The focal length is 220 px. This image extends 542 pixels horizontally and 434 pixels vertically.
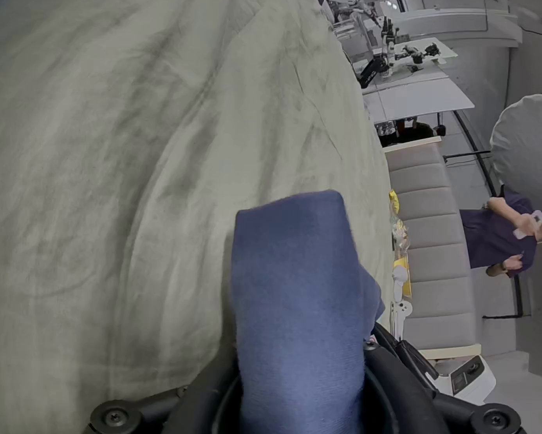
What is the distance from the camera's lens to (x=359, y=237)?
0.30m

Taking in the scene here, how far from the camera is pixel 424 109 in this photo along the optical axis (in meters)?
2.17

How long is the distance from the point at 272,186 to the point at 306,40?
25.9 centimetres

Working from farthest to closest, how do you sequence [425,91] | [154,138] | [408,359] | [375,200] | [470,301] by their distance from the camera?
1. [425,91]
2. [470,301]
3. [375,200]
4. [408,359]
5. [154,138]

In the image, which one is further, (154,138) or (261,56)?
(261,56)

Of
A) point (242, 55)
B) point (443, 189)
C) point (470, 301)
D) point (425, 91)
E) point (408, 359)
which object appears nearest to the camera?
point (242, 55)

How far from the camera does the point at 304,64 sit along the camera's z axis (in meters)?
0.21

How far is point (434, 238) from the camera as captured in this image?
0.85m

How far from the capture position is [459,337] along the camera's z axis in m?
0.61

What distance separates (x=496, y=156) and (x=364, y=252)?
4.898ft

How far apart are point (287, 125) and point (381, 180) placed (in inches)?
27.48

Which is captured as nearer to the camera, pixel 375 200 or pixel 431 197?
pixel 375 200

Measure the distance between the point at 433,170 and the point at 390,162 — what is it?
0.862 ft

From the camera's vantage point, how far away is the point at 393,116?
2.40 metres

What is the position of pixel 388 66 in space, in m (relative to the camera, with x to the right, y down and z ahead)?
(1.331, -1.884, 2.074)

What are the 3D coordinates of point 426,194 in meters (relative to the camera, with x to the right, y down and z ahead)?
(0.793, -0.132, 0.957)

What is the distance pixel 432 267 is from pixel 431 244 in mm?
112

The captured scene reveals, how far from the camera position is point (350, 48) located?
144.53 inches

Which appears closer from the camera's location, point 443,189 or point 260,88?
point 260,88

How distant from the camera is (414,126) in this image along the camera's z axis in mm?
3368

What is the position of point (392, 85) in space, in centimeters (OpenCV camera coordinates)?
(183.0, -216.4, 280.6)

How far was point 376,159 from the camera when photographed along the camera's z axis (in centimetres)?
71.6

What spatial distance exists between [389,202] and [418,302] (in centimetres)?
46.9
